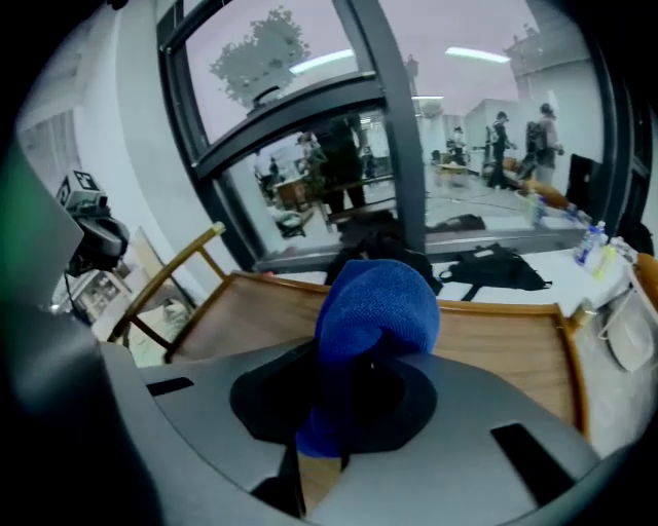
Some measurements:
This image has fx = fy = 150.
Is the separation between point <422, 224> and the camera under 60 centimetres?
yes
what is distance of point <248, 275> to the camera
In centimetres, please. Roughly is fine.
Its depth is about 35 centimetres.
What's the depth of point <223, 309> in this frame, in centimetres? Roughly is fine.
Estimated at 30 centimetres.
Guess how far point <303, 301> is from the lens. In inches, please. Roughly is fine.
Depth: 10 inches.
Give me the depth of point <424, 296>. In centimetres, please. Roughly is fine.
Estimated at 8 centimetres.
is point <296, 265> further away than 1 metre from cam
no
